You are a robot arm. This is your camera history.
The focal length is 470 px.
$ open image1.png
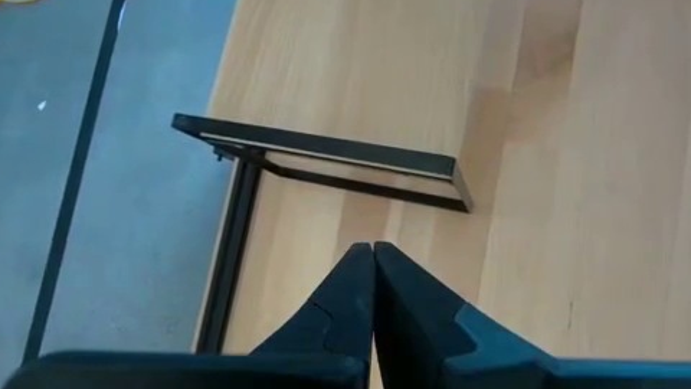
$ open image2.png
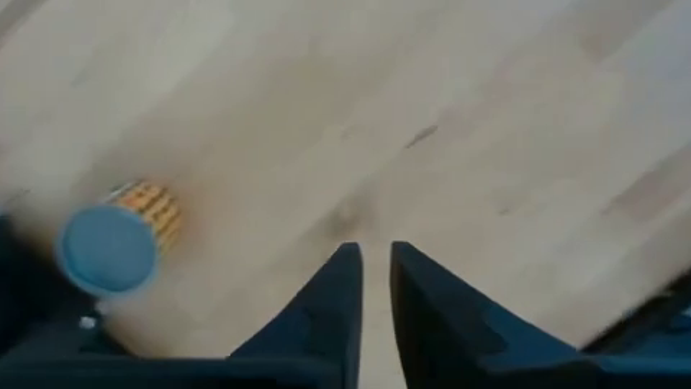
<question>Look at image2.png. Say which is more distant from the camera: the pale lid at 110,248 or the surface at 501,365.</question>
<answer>the pale lid at 110,248</answer>
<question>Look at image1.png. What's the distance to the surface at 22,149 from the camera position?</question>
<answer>1813 mm</answer>
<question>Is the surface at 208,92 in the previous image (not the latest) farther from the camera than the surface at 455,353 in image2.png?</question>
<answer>yes</answer>
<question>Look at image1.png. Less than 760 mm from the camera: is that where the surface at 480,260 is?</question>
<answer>yes</answer>
